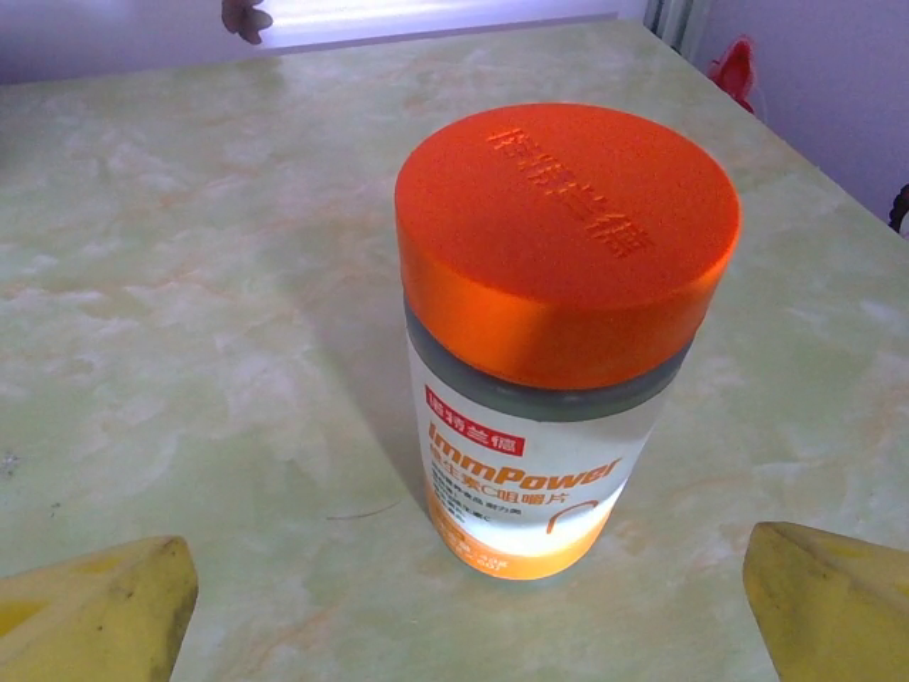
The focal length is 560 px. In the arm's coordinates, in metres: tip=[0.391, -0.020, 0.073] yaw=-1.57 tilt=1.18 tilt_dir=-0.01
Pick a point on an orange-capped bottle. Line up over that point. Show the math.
Orange-capped bottle: at (554, 327)
Where the gripper would land: (470, 655)
Error right in the image ≈ 0.012 m
Error up in the image ≈ 0.013 m
Image right, in the arm's axes = (cos(yaw), sin(yaw)) = (cos(-1.57), sin(-1.57)) = (0.001, -1.000)
Image up, in the arm's axes = (-sin(yaw), cos(yaw)) = (1.000, 0.001)
Move = error right * image right + error up * image up = 0.012 * (0.001, -1.000) + 0.013 * (1.000, 0.001) = (0.013, -0.012) m
Target = tip + move = (0.391, -0.020) + (0.013, -0.012) = (0.404, -0.032) m
Length of the move = sqrt(0.013^2 + (-0.012)^2) = 0.018 m
Lined up already (within 0.02 m)? 0.018 < 0.02, so yes
